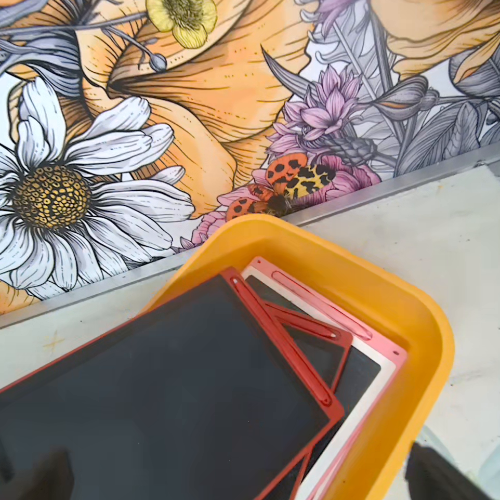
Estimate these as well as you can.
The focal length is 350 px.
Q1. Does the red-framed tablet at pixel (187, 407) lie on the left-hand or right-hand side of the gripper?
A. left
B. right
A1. A

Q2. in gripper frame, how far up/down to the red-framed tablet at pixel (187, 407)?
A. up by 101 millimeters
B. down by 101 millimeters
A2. B

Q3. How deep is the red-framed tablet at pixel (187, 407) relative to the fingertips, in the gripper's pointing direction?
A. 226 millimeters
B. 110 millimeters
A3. B

